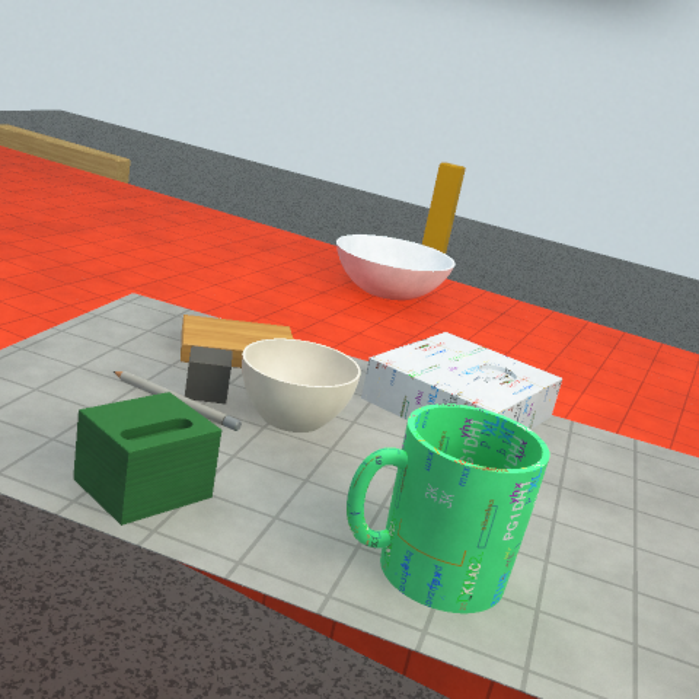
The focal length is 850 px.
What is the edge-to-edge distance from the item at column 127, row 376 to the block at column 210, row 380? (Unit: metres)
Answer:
0.007
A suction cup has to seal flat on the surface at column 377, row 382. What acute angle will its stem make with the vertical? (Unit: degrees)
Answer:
90
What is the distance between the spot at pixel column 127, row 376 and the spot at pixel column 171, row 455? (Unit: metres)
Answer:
0.187
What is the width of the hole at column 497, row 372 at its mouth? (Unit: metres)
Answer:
0.034
